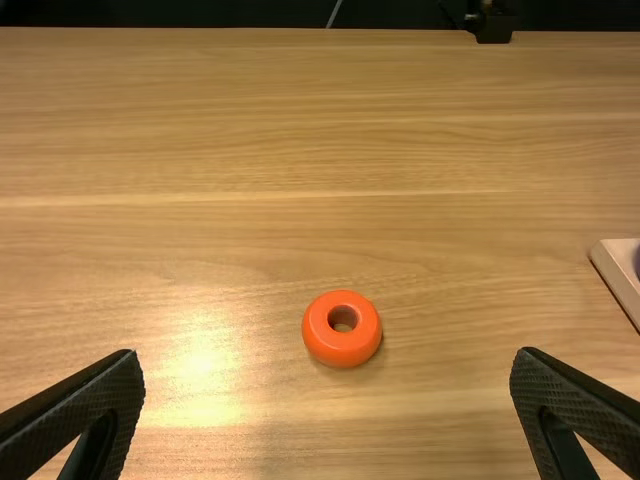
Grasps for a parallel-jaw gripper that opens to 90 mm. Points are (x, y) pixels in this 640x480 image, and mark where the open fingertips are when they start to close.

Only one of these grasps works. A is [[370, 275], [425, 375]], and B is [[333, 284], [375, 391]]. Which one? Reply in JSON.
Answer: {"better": "B", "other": "misses"}

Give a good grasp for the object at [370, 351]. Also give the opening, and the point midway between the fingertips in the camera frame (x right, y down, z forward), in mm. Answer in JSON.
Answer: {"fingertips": [[284, 327], [397, 343]], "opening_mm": 63, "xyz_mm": [9, 54, 217]}

